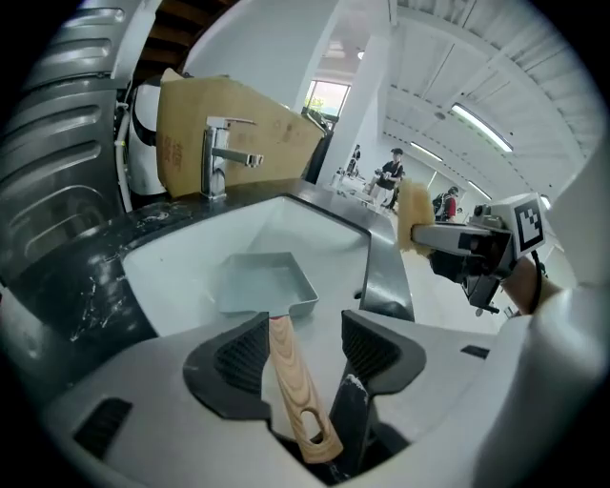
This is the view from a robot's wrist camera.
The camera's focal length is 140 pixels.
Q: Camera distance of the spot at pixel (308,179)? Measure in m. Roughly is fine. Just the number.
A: 1.58
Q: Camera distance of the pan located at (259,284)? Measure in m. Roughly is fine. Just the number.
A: 0.31
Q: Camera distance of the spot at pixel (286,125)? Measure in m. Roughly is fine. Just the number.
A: 0.39
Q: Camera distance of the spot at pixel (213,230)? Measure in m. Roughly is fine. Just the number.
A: 0.27
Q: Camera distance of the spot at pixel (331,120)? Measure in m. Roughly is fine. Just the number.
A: 3.46
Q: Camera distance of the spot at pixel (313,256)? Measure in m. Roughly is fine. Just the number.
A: 0.38
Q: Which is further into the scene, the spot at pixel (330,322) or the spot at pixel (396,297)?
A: spot at pixel (330,322)
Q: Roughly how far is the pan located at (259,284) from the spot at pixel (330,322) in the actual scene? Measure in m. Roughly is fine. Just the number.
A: 0.17
